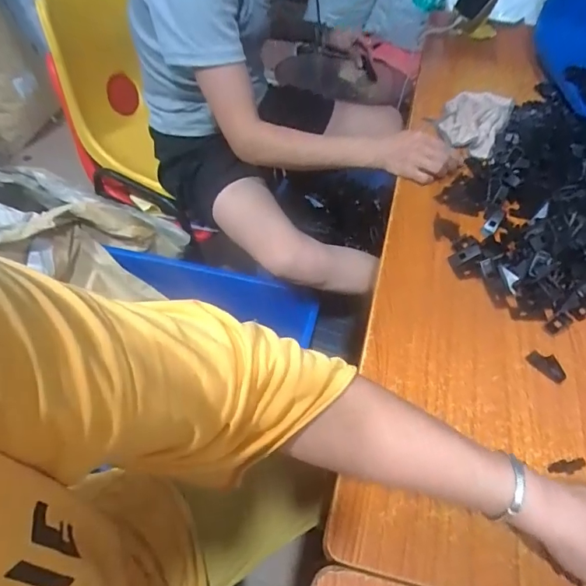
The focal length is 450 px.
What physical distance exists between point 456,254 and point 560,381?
0.641 feet

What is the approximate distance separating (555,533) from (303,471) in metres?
0.26

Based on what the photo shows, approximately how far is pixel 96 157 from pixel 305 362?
2.899ft

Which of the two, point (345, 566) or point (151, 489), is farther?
point (151, 489)

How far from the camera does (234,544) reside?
47.1 cm

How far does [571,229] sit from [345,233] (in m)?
0.58

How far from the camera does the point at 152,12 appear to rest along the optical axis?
69.0cm

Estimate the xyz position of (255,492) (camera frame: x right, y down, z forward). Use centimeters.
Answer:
(-4.0, 21.3, 47.6)

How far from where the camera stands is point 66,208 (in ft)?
3.04

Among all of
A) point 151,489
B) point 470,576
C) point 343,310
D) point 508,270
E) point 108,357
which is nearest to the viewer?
point 108,357

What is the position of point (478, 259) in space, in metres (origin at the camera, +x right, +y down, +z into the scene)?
(0.235, -0.042, 0.559)

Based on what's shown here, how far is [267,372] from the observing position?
0.978 feet

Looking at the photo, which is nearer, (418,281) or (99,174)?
(418,281)

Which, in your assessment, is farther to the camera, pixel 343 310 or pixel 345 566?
pixel 343 310

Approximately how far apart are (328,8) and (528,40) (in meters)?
1.21

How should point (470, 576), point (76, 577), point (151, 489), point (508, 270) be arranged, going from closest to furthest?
point (76, 577) < point (470, 576) < point (151, 489) < point (508, 270)

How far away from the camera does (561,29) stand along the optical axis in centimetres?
98.3

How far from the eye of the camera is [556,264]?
21.69 inches

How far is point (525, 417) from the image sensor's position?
440 mm

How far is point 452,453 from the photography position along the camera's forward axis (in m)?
0.30

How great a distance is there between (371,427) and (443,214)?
41.2 cm

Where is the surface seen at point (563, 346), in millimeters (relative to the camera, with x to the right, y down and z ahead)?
(308, 61, 497)

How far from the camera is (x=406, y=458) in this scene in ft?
0.99
